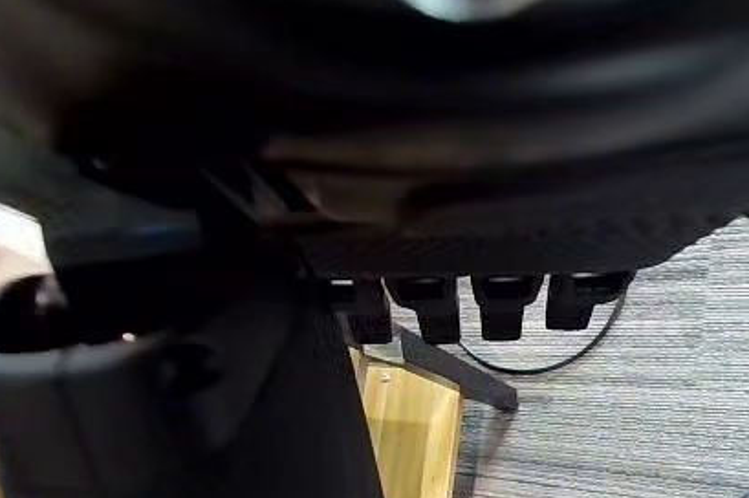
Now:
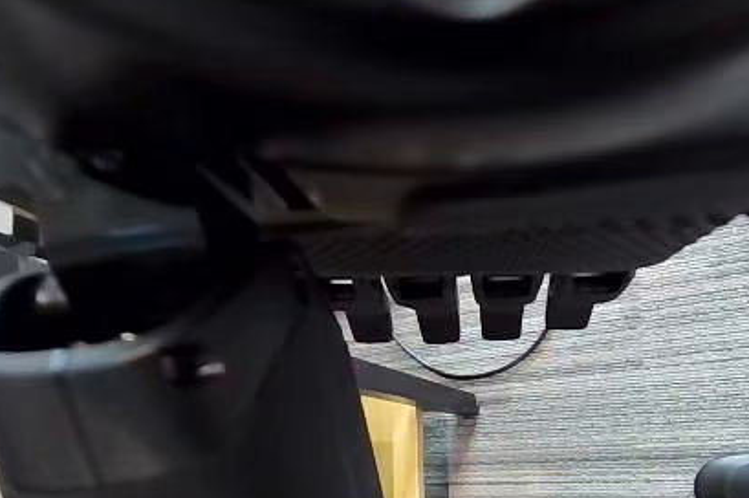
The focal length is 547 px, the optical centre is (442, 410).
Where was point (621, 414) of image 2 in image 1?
[665, 432]
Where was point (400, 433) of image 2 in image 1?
[438, 416]
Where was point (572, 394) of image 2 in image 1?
[616, 404]
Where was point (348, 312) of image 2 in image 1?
on the gripper
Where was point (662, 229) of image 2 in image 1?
on the gripper
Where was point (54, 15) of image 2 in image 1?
on the gripper
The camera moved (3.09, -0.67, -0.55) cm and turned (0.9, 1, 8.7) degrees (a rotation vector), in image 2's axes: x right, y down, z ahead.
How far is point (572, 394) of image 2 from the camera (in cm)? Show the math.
In image 1: (616, 404)
Lens distortion: small
Corrected for the turn = (616, 404) rotated by (-0.9, -1, -8.7) degrees = (603, 387)
Disparity in x = 603 − 572 = 31 px
Pixels from centre = 603 − 442 = 161 px
Depth = (focal length × move right − pixels from centre × move ahead) ÷ disparity = (547 × 3.09 − 161 × (-0.55)) ÷ 31 = (1690.23 − (-88.55)) ÷ 31 = 1778.78 ÷ 31 = 57.4 cm
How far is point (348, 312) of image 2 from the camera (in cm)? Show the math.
In image 1: it moves with the camera, so can't triangulate
Depth ≈ 9.4 cm
